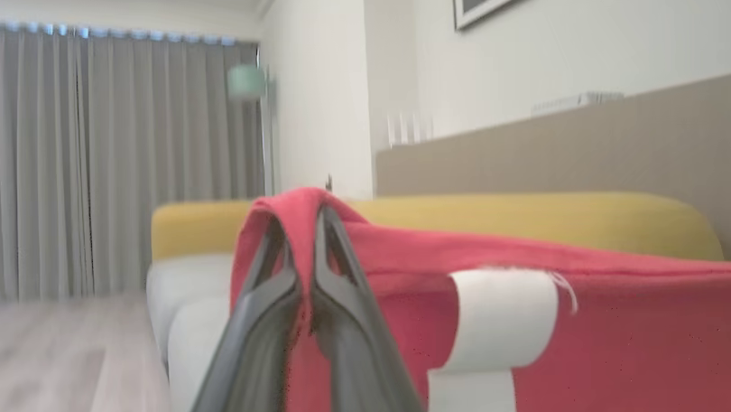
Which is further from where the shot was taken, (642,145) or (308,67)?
(308,67)

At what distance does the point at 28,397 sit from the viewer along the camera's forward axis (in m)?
1.46

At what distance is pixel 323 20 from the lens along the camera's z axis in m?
2.45

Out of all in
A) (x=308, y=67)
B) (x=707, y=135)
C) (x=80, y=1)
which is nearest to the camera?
(x=707, y=135)

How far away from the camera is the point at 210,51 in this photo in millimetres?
3522

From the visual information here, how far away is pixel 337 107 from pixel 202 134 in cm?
163.4

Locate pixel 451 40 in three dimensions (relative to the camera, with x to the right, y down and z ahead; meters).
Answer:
(0.364, -0.706, 1.914)

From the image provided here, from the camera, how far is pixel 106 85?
3146 mm

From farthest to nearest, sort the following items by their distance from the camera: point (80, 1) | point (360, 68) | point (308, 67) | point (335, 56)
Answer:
point (80, 1), point (308, 67), point (335, 56), point (360, 68)

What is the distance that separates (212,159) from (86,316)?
1.52 meters

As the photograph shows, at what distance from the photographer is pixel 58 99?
9.820 ft

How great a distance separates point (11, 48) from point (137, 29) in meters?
0.92

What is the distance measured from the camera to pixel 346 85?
221.3 centimetres

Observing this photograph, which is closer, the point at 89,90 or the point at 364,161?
the point at 364,161

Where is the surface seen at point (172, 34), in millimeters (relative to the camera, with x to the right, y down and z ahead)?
(-1541, -1379, 3321)

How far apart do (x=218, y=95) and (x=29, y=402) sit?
2.68 metres

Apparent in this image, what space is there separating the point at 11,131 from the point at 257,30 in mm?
2073

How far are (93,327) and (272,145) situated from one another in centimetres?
181.6

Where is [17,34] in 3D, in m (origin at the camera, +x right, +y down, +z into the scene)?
(-2.572, -1.272, 2.865)

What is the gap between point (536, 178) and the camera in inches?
49.66

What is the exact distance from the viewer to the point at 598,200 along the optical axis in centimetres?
86.6

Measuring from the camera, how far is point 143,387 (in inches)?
62.75

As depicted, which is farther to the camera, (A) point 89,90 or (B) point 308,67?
(A) point 89,90
